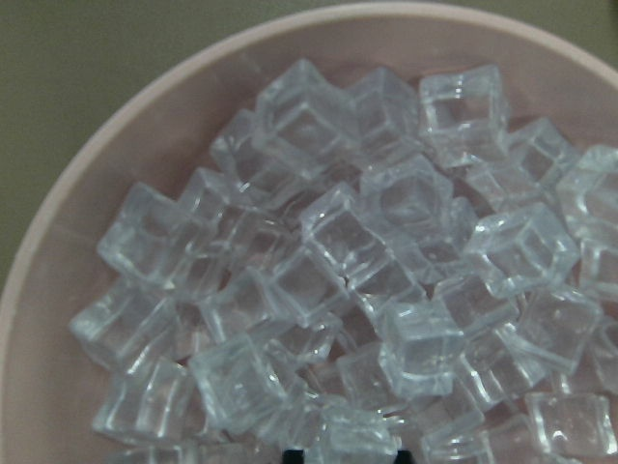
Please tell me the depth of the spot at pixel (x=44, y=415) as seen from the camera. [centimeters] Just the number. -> 11.5
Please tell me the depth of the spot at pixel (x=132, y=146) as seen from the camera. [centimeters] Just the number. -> 11.2
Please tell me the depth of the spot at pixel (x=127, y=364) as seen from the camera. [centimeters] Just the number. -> 13.2
